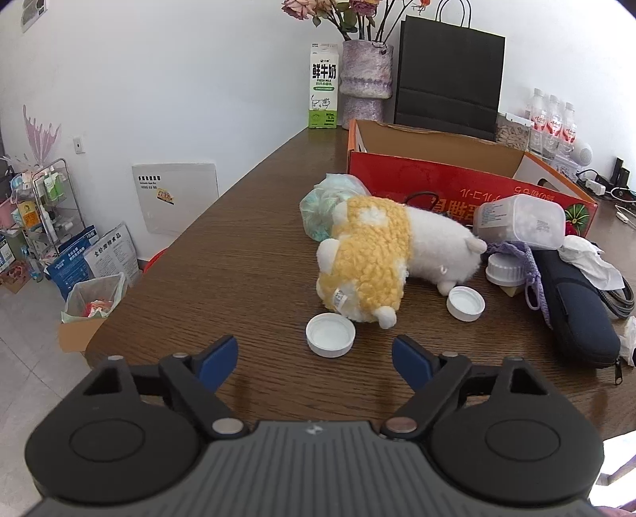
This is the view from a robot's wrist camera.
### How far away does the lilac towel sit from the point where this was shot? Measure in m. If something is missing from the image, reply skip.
skip

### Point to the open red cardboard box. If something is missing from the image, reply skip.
(457, 187)

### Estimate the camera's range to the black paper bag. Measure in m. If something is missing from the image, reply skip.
0.56

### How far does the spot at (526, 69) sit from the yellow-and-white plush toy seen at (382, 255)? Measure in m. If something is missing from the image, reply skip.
0.88

